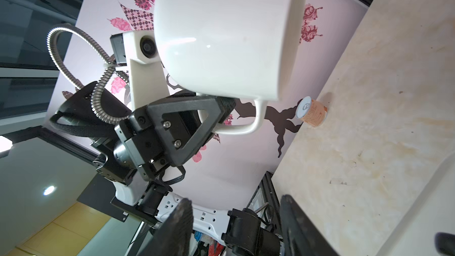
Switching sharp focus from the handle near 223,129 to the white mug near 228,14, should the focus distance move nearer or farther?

Nearer.

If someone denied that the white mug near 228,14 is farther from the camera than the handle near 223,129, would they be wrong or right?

Right.

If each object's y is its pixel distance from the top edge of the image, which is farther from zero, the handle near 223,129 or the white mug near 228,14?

The handle.

